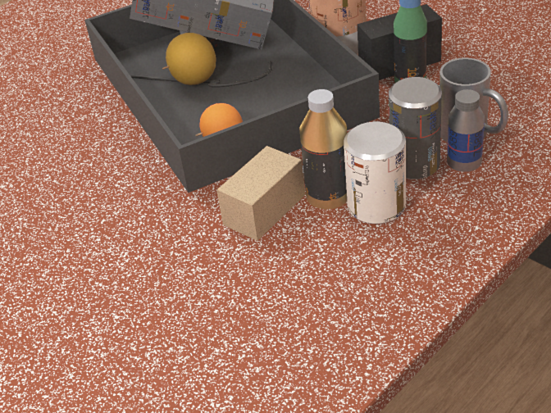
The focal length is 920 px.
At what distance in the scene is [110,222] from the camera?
3.964ft

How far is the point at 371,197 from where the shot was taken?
44.22 inches

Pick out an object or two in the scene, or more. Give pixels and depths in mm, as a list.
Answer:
- can (418, 123): 1147 mm
- bottle (466, 132): 1172 mm
- box (261, 192): 1129 mm

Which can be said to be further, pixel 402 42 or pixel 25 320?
pixel 402 42

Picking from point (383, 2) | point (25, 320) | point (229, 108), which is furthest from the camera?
point (383, 2)

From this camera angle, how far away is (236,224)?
1161 millimetres

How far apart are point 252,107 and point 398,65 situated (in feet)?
0.729

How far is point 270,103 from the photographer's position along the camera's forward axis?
1.369 metres

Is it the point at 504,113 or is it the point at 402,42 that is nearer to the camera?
the point at 504,113

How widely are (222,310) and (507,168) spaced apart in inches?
16.81

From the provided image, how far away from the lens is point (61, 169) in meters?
1.304

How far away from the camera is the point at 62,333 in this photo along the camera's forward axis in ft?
3.511

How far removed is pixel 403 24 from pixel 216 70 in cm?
31.7

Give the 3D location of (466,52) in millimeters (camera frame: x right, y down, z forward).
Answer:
(295, -238, 1426)

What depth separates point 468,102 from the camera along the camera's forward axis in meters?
1.153

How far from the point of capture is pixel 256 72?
56.51 inches

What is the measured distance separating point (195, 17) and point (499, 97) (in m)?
0.465

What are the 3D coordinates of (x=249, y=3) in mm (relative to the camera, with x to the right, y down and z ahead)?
(-38, -297, 1352)
